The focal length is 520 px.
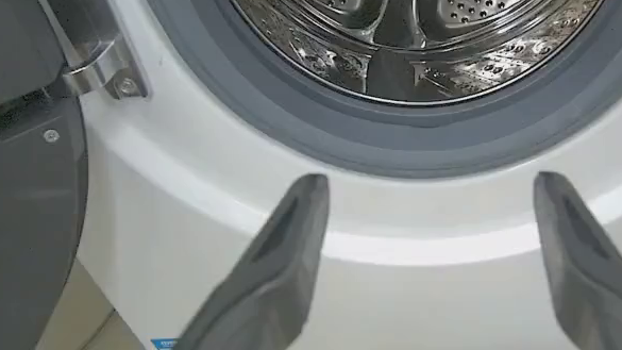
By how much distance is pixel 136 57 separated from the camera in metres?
0.373

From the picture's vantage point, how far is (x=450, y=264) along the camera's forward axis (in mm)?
431

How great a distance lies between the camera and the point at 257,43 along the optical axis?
17.28 inches

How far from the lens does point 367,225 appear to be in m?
0.444

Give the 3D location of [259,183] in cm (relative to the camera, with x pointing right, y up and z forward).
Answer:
(-3.8, -0.7, 43.3)

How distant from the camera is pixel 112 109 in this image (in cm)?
40.2

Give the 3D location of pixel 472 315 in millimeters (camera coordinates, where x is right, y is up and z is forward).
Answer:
(150, -135, 478)

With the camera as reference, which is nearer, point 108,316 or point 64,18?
point 64,18

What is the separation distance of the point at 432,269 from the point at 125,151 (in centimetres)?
25.2

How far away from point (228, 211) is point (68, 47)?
6.18 inches

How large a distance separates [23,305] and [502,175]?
0.335 metres

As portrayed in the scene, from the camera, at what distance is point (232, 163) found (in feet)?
1.390

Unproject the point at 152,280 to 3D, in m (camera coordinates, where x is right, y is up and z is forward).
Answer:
(-0.134, -0.091, 0.501)

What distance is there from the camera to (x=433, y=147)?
0.392 m

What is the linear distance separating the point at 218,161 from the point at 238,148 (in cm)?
2.1

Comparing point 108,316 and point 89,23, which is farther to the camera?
point 108,316

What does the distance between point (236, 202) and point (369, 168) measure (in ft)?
0.366

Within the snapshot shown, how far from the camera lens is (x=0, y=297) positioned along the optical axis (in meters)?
0.367

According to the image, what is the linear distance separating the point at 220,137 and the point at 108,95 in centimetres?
7.7

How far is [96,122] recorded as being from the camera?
39.8 centimetres
